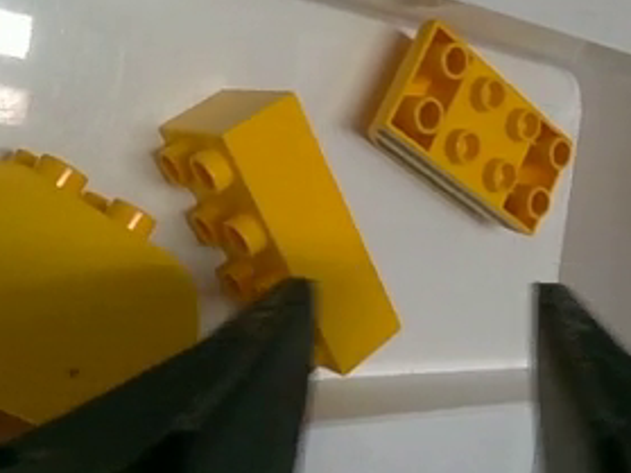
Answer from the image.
Starting at the middle of the photo, does the path to the yellow toy block at 469,125 head towards or away from the left border?

Away from.

Which horizontal direction in the image must a gripper holding the yellow toy block at 469,125 go to deliver it to the long brick at 281,227, left or right?

Left.

